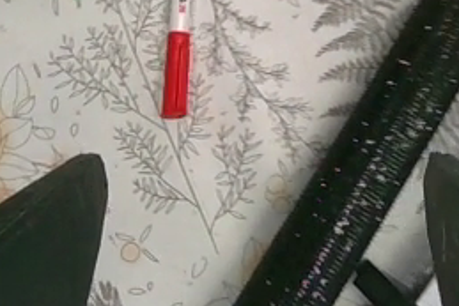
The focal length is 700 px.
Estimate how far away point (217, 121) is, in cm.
34.0
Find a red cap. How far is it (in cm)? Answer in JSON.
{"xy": [178, 59], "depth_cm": 33.5}
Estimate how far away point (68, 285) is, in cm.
12.5
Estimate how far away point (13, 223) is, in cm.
10.1
